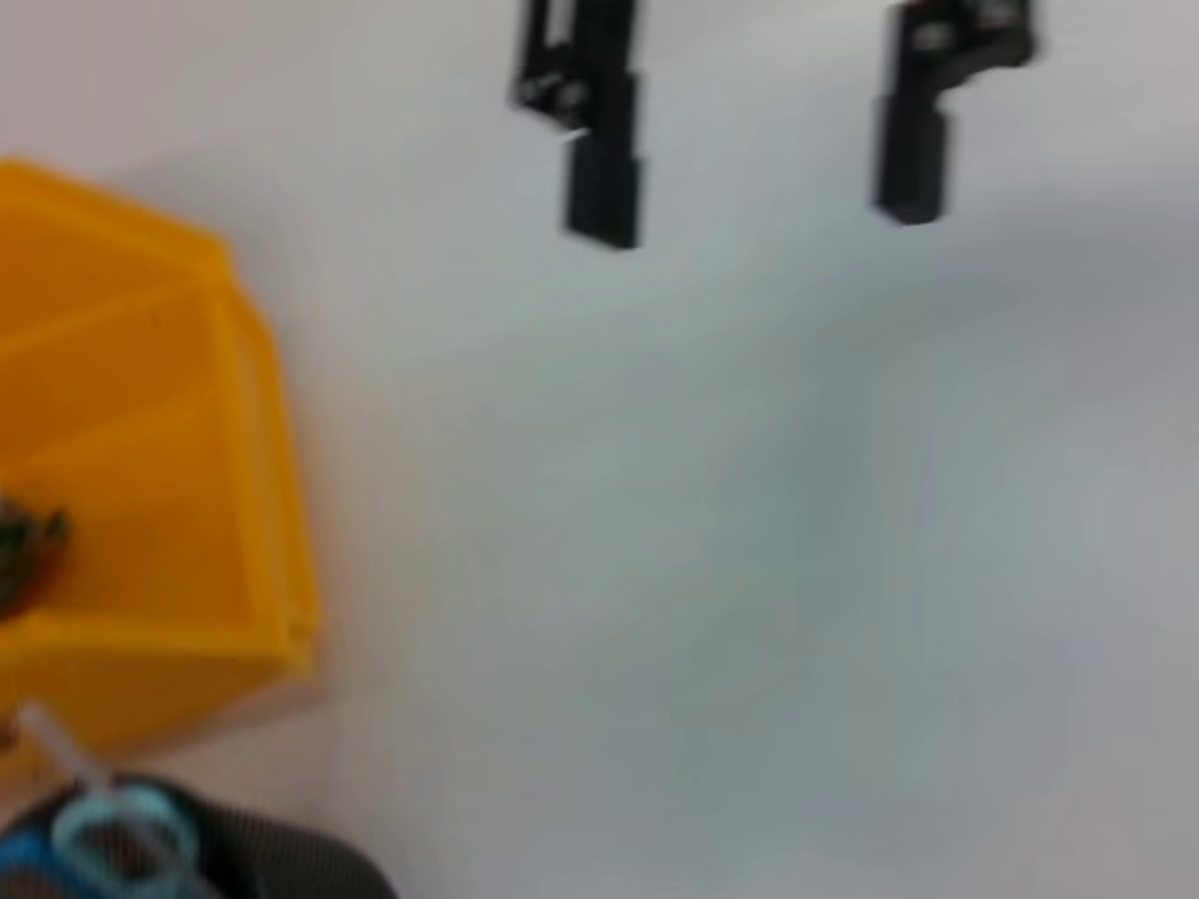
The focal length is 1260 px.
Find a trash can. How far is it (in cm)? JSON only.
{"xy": [189, 538], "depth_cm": 43.0}
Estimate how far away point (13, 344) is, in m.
0.402
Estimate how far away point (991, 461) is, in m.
0.378
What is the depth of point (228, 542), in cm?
42.7
